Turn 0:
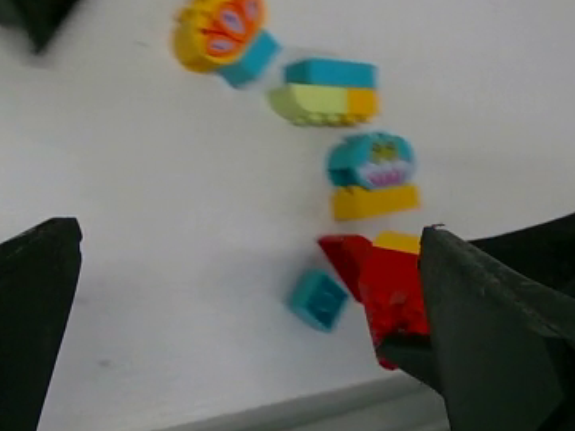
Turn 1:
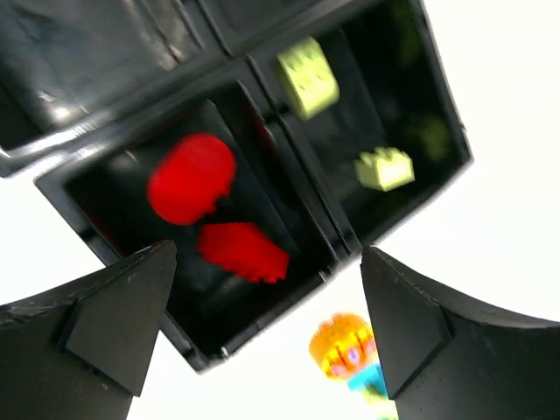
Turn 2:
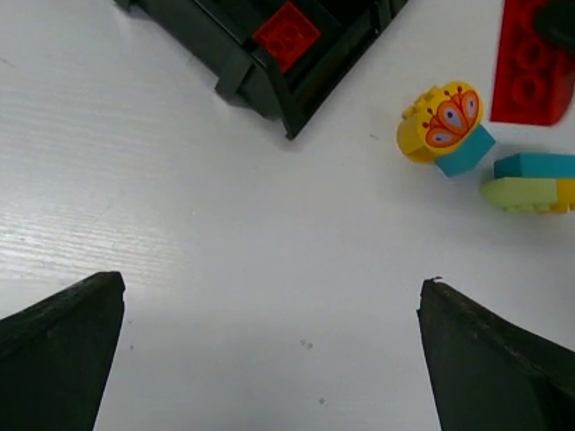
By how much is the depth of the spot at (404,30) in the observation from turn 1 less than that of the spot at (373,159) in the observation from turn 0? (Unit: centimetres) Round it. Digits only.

23

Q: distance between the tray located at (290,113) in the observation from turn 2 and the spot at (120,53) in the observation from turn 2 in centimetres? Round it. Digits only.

12

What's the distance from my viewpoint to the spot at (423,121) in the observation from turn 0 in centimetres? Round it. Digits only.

54

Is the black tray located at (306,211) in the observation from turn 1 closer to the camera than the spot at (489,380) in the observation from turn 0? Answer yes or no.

no

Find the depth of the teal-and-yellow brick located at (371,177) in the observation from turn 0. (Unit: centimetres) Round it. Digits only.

46

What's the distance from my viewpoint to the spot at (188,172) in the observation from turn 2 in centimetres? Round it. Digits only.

37

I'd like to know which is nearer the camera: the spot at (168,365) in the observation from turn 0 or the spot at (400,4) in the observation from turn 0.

spot at (168,365) in the observation from turn 0

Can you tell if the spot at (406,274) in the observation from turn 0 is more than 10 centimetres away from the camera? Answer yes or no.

yes

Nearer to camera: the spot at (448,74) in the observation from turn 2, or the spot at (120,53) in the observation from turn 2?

spot at (120,53) in the observation from turn 2

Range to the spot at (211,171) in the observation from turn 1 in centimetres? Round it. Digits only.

23

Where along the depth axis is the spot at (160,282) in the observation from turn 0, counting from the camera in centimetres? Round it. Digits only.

39

